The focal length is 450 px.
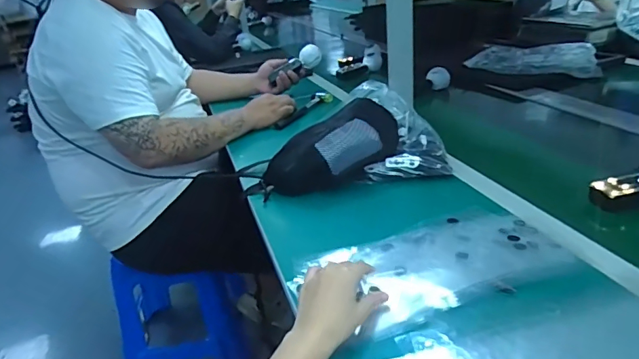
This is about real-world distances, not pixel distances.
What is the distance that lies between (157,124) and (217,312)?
641 mm

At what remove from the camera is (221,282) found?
1287 mm

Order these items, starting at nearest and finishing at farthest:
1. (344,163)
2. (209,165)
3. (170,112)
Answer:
(344,163) < (170,112) < (209,165)

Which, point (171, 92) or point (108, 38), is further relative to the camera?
point (171, 92)

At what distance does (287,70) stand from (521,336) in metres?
0.97

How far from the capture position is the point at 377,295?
0.50 m

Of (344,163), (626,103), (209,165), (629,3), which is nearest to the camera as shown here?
(344,163)

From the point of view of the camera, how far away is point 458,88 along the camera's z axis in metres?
1.28

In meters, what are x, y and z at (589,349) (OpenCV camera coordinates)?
(0.256, 0.162, 0.426)

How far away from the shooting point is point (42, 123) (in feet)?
3.12

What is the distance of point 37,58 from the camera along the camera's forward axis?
901mm

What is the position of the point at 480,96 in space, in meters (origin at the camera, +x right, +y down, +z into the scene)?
(0.437, -0.226, 1.217)

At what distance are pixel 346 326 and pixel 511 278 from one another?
213 millimetres

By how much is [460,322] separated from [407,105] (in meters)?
0.53

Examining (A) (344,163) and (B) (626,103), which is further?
(B) (626,103)

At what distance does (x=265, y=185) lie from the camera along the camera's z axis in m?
0.79

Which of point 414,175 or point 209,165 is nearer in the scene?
point 414,175

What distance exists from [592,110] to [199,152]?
90.8 centimetres

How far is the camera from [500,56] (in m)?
1.34

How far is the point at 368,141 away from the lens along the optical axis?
2.489ft

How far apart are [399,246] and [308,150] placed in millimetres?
268

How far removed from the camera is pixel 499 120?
1100 mm

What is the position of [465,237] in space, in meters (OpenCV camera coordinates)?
(0.192, 0.077, 0.592)
